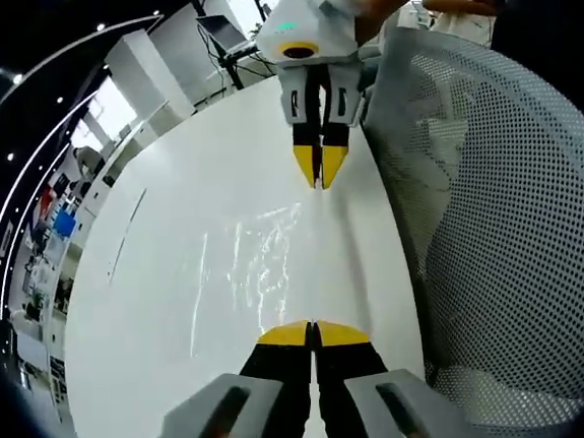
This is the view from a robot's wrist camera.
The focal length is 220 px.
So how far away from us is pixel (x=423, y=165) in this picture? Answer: Pixel (x=423, y=165) appears at a camera distance of 7.2 inches.
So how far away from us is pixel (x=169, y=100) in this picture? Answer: Pixel (x=169, y=100) appears at a camera distance of 121.7 inches.
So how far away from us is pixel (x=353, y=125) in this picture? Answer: Pixel (x=353, y=125) appears at a camera distance of 7.1 inches.
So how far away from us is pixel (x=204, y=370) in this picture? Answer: Pixel (x=204, y=370) appears at a camera distance of 7.1 inches.
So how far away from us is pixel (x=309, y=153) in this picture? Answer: Pixel (x=309, y=153) appears at a camera distance of 8.1 inches.
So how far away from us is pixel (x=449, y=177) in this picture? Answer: Pixel (x=449, y=177) appears at a camera distance of 5.7 inches.
